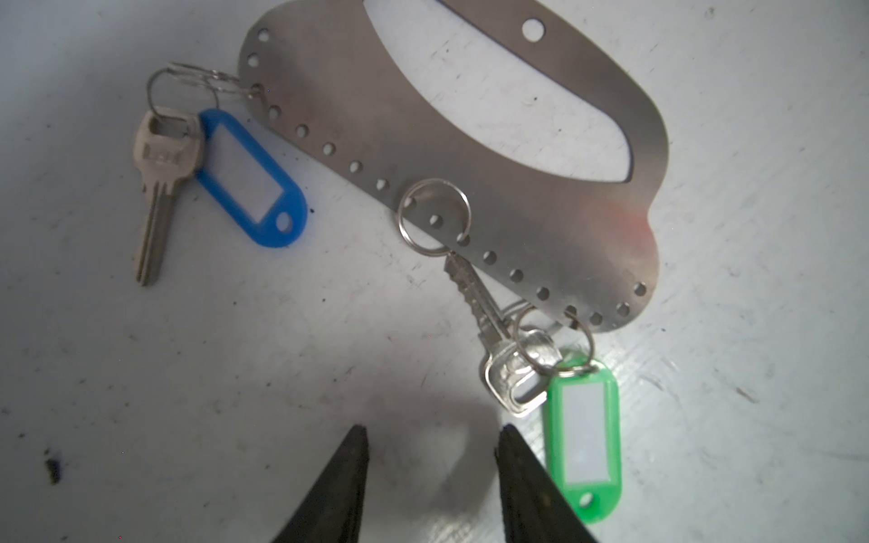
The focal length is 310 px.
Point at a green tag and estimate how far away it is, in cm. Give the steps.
Position in the image: (580, 415)
Opposite edges: (545, 444), (619, 441)
Apparent span = √((619 - 545)² + (444 - 441)²) = 74 px
Real span ≈ 2.4 cm
Depth = focal length × real span / apparent span = 310 × 2.4 / 74 = 10.1 cm
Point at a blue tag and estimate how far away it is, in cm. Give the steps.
Position in the image: (273, 223)
Opposite edges: (205, 137), (297, 237)
Apparent span = √((297 - 205)² + (237 - 137)²) = 136 px
Real span ≈ 4.4 cm
Depth = focal length × real span / apparent span = 310 × 4.4 / 136 = 10.0 cm
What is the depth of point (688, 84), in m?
0.10
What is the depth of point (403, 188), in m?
0.10
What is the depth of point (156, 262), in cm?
9.8
